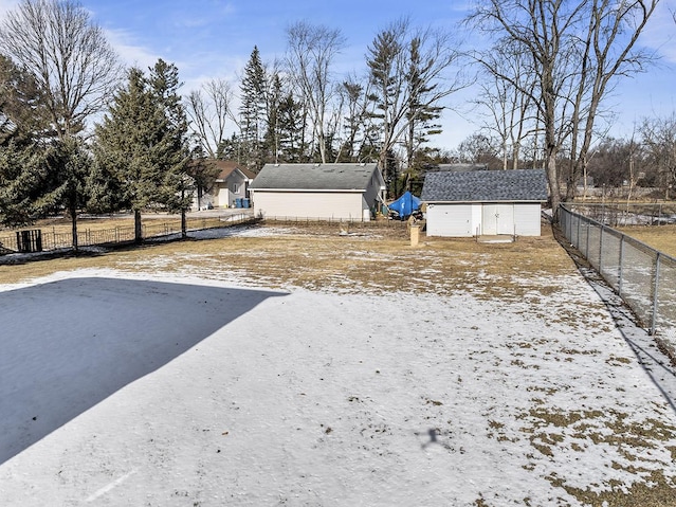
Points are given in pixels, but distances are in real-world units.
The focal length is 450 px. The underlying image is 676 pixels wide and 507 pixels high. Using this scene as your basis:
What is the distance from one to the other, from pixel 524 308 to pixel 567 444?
6183mm

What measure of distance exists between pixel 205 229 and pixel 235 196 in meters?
21.6

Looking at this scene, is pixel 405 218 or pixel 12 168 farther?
pixel 405 218

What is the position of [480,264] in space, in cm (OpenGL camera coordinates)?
(565, -42, -1769)

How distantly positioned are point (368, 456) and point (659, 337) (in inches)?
274

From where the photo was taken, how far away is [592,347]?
830 centimetres

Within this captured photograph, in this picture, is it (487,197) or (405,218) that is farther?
(405,218)

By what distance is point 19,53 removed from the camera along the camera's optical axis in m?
33.9

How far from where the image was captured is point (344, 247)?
22938 millimetres

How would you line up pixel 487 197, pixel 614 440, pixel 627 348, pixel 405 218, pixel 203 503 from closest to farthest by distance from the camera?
pixel 203 503
pixel 614 440
pixel 627 348
pixel 487 197
pixel 405 218

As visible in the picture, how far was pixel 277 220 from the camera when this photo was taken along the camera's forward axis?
37.5 meters

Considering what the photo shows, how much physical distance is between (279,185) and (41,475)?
34216mm

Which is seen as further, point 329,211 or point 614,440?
point 329,211

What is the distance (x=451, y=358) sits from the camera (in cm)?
788

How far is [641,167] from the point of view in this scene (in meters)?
75.7

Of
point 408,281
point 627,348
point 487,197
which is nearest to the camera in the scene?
point 627,348

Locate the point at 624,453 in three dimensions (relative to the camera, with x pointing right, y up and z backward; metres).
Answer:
(3.22, -2.24, -5.02)

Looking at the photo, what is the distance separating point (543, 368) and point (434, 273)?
27.7 ft

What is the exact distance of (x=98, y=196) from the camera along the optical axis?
2022 cm

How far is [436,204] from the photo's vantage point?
27.3m

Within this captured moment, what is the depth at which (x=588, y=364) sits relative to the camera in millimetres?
7529

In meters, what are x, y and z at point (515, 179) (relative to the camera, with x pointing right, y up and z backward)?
(10.94, 4.56, -27.51)

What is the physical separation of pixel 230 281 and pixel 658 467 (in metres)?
12.0
